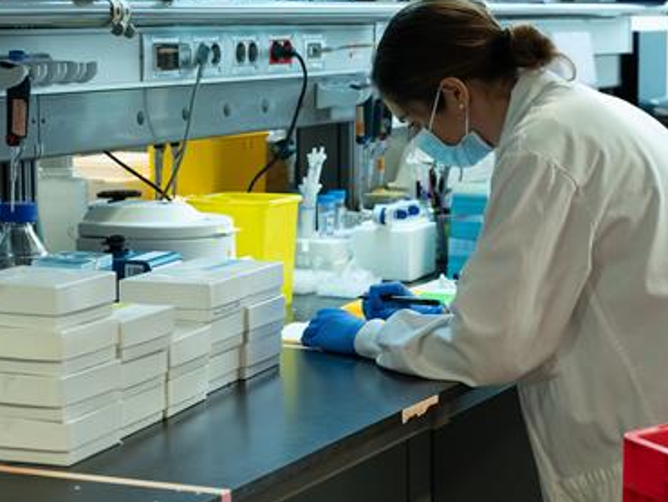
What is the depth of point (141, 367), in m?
1.983
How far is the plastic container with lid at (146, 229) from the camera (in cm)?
265.2
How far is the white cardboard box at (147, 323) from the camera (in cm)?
198.3
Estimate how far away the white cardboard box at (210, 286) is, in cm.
218.0
